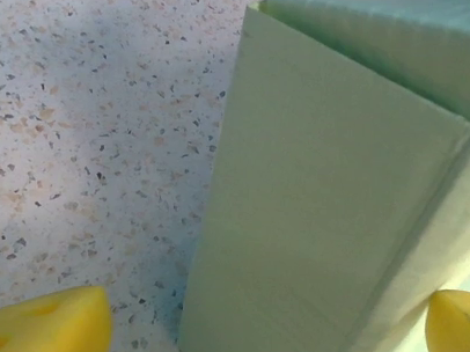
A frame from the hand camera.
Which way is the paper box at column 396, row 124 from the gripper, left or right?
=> right
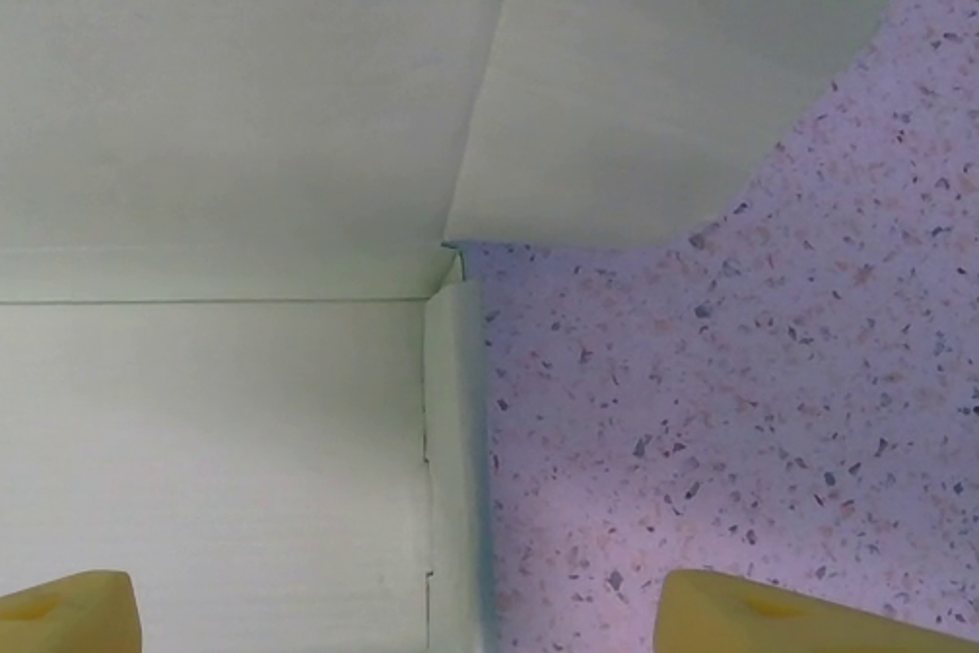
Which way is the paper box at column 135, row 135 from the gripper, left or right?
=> left
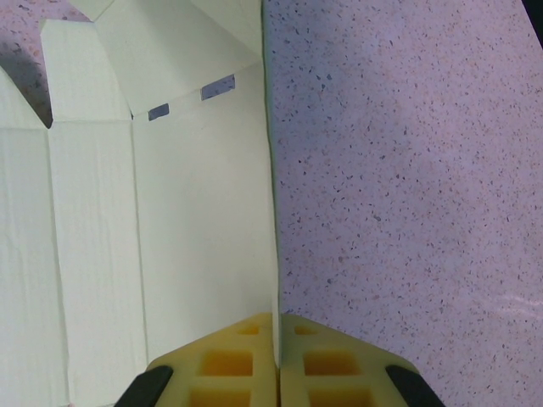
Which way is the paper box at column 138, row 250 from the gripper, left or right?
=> left
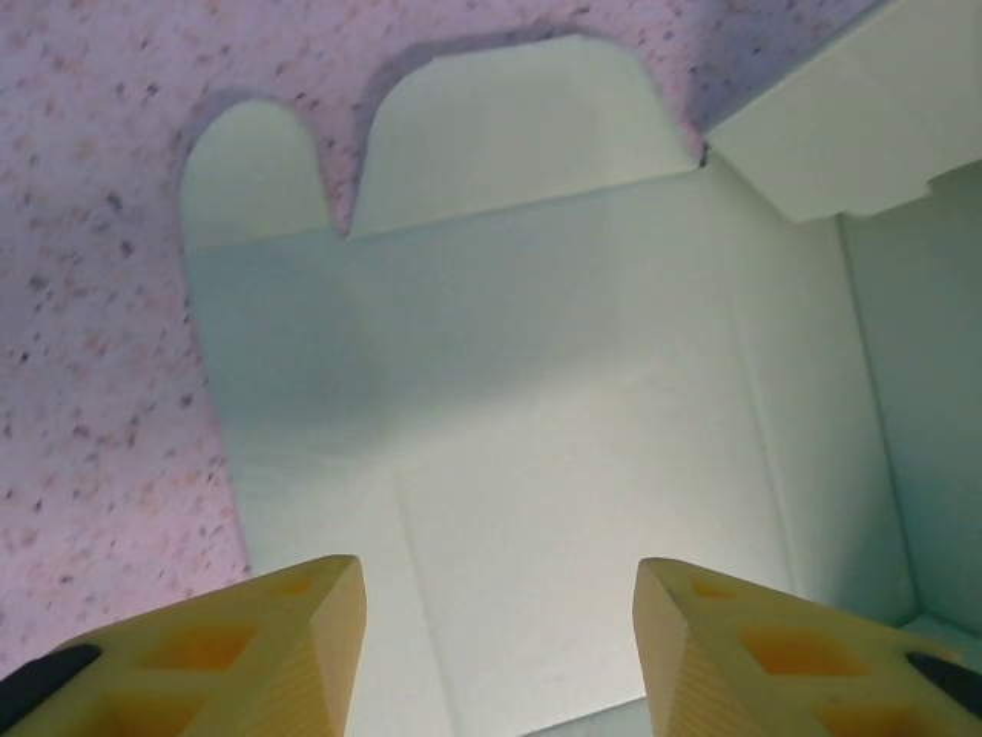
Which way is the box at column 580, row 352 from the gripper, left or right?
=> right
